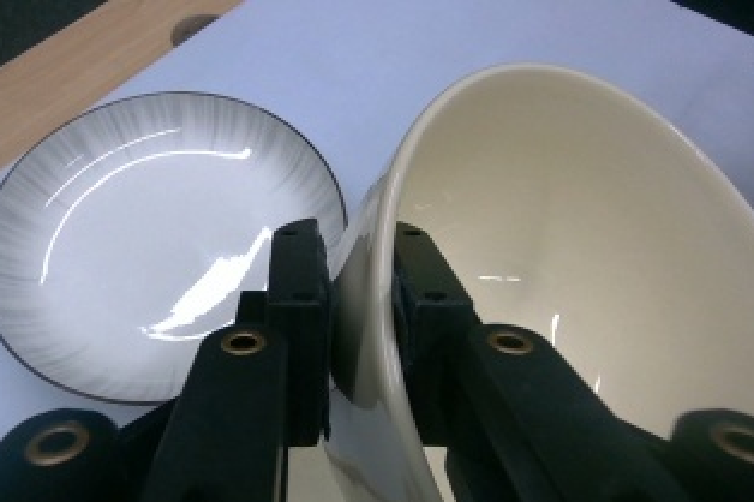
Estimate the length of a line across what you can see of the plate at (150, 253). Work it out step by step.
Real span ≈ 18.0 cm
Edges: (14, 354), (273, 114)
Apparent span = √((273 - 14)² + (354 - 114)²) = 353 px
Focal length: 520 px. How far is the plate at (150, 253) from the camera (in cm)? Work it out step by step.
Distance from the camera = focal length · real span / apparent span = 520 · 18.0 / 353 = 26.5 cm
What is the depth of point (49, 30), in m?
1.306
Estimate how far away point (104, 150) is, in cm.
29.4
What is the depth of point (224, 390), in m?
0.063
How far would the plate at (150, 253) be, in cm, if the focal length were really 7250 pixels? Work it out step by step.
Distance from the camera = focal length · real span / apparent span = 7250 · 18.0 / 353 = 369.7 cm
